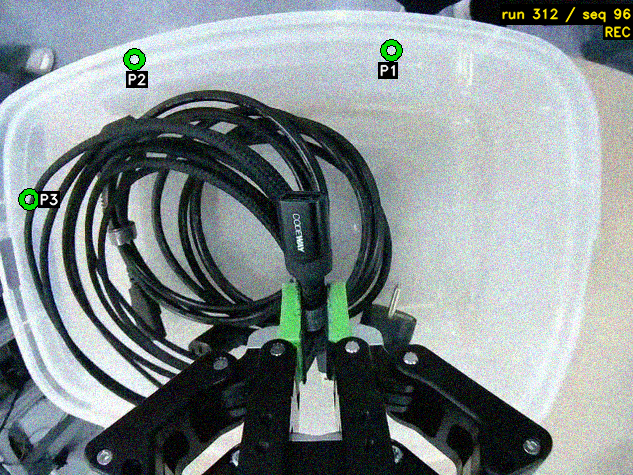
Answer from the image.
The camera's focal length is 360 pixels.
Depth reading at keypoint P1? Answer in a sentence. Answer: Measured from the camera, keypoint P1 is 13.9 centimetres away.
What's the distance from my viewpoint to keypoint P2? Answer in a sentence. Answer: The range from the camera to keypoint P2 is 13.6 centimetres.
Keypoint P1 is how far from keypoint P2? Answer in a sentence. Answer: The distance from keypoint P2 to keypoint P1 is 11.7 centimetres.
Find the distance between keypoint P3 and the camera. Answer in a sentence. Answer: The camera is separated from keypoint P3 by 18.0 centimetres.
